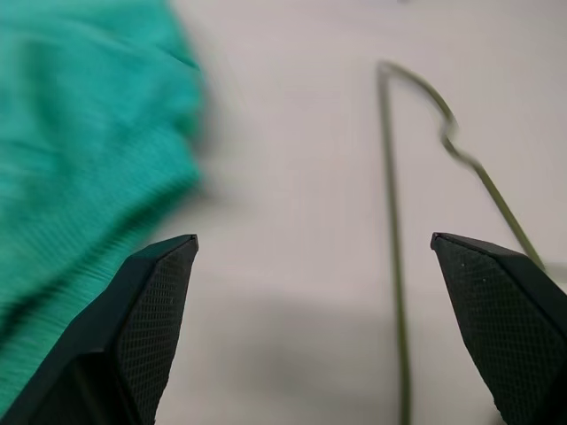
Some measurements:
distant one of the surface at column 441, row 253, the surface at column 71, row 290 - The surface at column 71, row 290.
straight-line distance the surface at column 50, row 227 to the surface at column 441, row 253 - 13.7 centimetres.
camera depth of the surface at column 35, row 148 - 13.8 centimetres.
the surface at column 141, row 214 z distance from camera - 14.3 centimetres.
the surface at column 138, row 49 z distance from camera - 17.3 centimetres.
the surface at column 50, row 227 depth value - 13.1 centimetres.
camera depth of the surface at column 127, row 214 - 13.9 centimetres.
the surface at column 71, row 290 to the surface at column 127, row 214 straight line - 3.5 centimetres.
